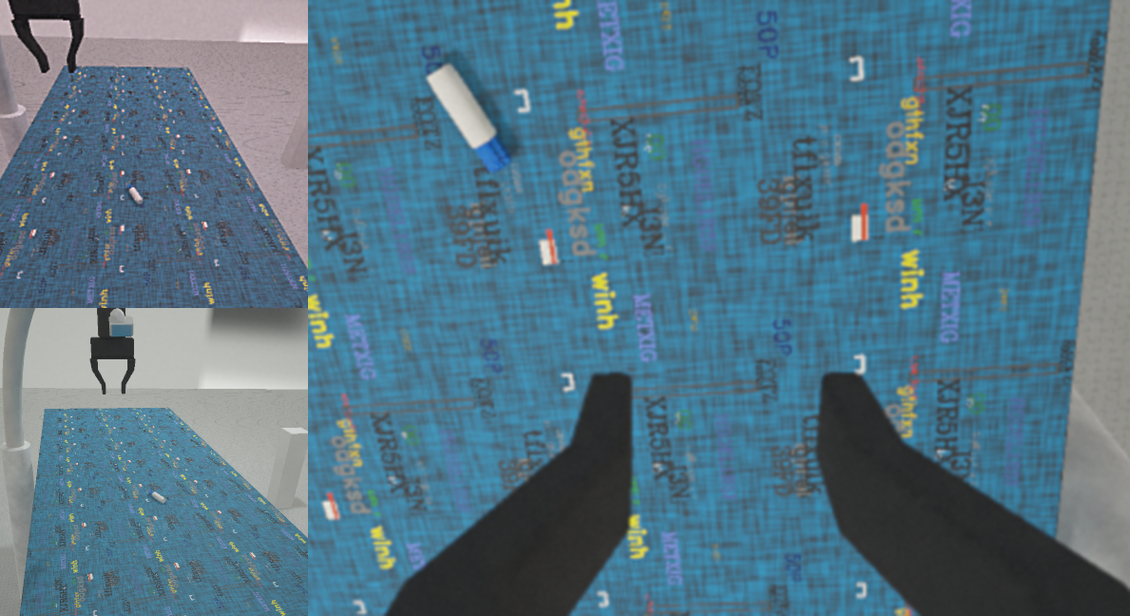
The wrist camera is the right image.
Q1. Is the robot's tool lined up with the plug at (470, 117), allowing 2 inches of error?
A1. no

